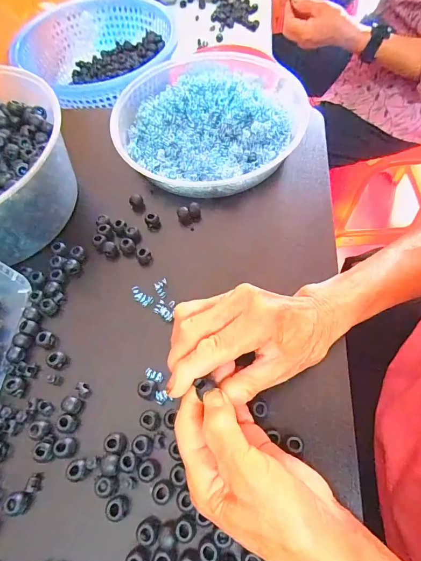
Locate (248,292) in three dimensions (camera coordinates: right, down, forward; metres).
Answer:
(0.027, 0.008, 0.237)

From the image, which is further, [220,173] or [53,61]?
[53,61]

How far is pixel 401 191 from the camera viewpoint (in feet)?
4.417

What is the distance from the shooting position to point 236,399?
0.736 ft

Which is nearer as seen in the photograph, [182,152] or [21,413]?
[21,413]

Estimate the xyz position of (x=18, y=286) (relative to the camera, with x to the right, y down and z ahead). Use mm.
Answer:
(-189, 6, 324)

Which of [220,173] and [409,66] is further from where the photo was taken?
[409,66]

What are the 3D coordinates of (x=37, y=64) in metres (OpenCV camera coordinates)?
(-0.314, -0.392, 0.593)

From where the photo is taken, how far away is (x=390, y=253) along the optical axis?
0.310m

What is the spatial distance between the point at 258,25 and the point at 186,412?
824 millimetres

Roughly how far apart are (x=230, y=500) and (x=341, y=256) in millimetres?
1028

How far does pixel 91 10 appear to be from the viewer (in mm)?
628

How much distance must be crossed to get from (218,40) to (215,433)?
2.660 feet

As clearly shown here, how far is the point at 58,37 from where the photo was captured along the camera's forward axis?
24.85 inches

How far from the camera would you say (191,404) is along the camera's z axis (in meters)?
0.232

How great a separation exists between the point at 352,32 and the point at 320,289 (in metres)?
0.578

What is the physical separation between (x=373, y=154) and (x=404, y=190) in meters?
0.739

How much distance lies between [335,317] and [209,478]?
0.483 feet

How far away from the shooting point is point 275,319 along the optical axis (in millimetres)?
222

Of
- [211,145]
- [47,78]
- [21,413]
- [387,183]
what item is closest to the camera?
[21,413]

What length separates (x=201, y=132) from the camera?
409 mm

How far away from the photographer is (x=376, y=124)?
68.4 cm

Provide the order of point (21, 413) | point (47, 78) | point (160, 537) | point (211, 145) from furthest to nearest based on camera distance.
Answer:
point (47, 78) > point (211, 145) > point (21, 413) > point (160, 537)
